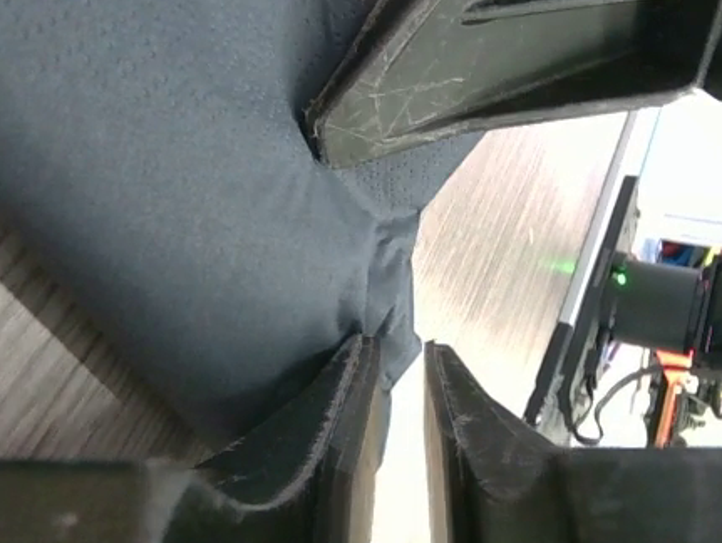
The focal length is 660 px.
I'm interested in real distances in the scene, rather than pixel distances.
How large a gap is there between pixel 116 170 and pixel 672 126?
0.74 m

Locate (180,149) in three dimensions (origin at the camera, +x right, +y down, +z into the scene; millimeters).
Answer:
(-25, -17, 93)

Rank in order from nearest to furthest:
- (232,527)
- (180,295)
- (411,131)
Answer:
(232,527)
(180,295)
(411,131)

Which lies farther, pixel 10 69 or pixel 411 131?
pixel 411 131

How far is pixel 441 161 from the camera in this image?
0.16m

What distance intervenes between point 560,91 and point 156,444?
0.10m

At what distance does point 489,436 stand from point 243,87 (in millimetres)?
64

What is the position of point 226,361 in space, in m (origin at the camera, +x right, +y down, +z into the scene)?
(-0.021, 0.014, 0.107)

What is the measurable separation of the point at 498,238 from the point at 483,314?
31 millimetres

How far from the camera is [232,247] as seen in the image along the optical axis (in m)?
0.10

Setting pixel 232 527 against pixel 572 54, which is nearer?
pixel 232 527

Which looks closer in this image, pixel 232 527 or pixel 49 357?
pixel 232 527

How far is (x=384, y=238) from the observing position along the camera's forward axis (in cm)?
15.2

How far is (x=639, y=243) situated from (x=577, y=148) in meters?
0.33

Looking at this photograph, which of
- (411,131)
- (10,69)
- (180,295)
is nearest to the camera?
(10,69)

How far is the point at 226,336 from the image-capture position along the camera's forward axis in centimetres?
10.5

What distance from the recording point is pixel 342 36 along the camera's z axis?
125mm

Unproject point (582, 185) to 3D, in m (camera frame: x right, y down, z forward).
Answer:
(0.129, -0.050, 0.376)

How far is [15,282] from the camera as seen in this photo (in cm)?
8.8

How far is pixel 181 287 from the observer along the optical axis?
9.6 cm

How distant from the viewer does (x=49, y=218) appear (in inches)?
3.20

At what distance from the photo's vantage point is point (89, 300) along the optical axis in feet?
0.30
